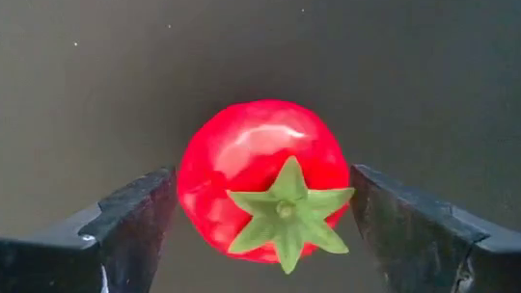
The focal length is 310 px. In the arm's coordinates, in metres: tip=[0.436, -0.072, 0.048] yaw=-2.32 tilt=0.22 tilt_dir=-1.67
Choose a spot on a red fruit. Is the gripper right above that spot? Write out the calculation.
Red fruit: pixel (262, 178)
Where the gripper would land: (266, 178)
Error right in the picture: about -0.003 m
Error up in the picture: about 0.002 m
Picture right, in the arm's axes = (cos(yaw), sin(yaw)) = (cos(-2.32), sin(-2.32)) = (-0.681, -0.732)
Picture up, in the arm's axes = (-sin(yaw), cos(yaw)) = (0.732, -0.681)
Move = error right * picture right + error up * picture up = -0.003 * (-0.681, -0.732) + 0.002 * (0.732, -0.681) = (0.004, 0.001) m
New position = tip + move = (0.436, -0.072) + (0.004, 0.001) = (0.440, -0.071) m
Length of the move = sqrt(0.004^2 + 0.001^2) = 0.004 m
Lined up (within 0.02 m)? 0.004 < 0.02, so yes
